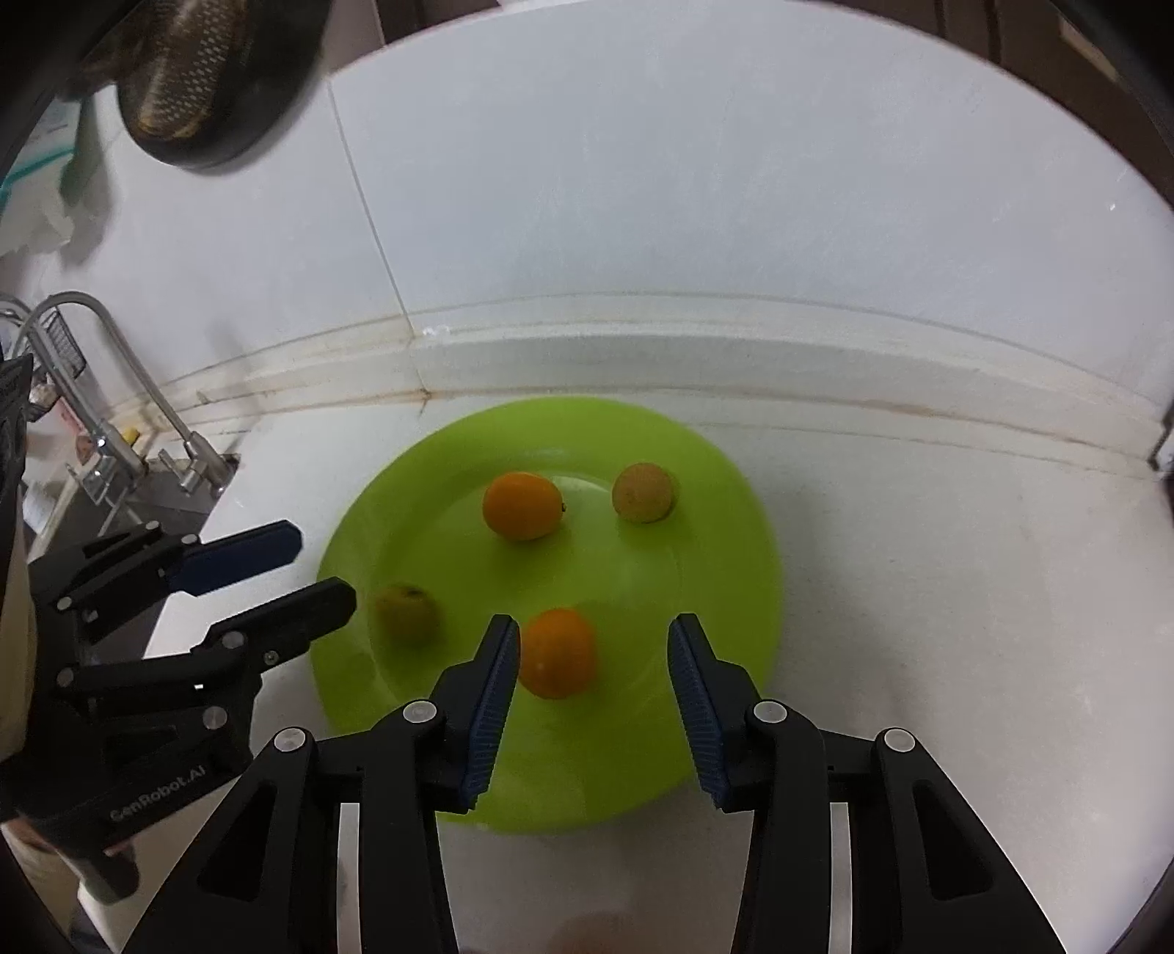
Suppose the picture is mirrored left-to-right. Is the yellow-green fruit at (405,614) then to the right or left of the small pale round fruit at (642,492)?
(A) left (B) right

B

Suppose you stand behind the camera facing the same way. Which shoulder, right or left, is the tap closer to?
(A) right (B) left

B

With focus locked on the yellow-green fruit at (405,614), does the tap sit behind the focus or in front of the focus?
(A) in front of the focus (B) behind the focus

B

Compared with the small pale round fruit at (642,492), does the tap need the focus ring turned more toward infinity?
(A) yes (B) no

A

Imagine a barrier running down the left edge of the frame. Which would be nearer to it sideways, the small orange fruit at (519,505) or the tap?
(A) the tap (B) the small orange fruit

A

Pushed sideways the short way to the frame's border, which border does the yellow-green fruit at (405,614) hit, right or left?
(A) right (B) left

B

